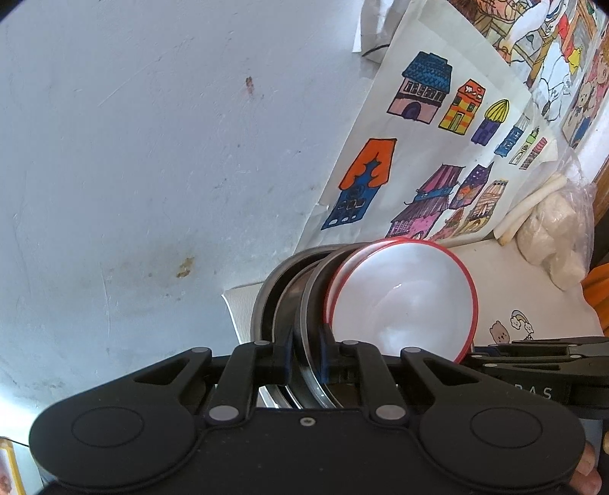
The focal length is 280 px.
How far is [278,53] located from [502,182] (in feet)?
1.11

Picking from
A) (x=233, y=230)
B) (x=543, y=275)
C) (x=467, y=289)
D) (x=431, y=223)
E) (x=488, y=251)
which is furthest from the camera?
(x=543, y=275)

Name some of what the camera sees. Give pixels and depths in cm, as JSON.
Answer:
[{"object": "top bowl", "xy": [404, 301], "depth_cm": 16.2}, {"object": "wall", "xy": [133, 152], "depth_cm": 10.6}]

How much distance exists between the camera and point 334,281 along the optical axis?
151 millimetres

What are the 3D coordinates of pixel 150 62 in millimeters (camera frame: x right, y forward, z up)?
(-62, 79, 79)

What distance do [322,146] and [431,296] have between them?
109mm

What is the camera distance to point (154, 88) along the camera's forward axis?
8.9cm

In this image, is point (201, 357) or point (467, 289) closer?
point (201, 357)

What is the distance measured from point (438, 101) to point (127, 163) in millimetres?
189

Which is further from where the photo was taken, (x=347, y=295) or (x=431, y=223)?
(x=431, y=223)

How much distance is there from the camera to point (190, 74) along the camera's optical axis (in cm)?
9.2

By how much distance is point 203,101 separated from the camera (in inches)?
4.13

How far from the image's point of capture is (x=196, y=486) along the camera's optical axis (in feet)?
0.12

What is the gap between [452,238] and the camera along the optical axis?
0.34 meters

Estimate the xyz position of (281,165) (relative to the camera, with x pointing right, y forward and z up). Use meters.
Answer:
(-0.014, 0.153, 0.054)

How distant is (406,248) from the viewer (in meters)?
0.16

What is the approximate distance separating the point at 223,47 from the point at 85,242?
0.12 meters

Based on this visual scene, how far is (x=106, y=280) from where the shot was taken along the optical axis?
0.15 m
